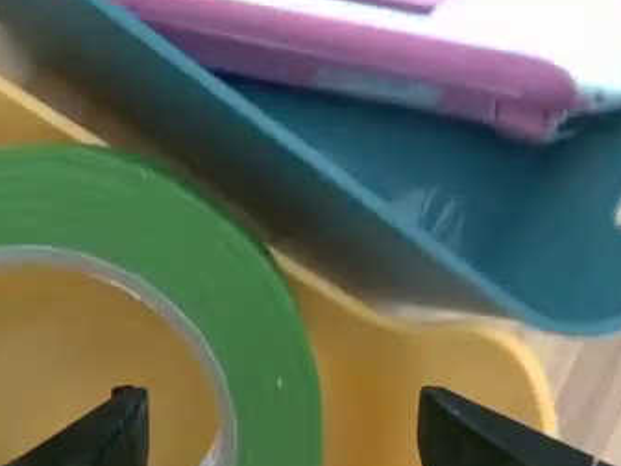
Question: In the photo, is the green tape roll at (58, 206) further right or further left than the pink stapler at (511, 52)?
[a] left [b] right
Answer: [a]

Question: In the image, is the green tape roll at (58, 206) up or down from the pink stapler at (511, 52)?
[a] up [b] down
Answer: [b]

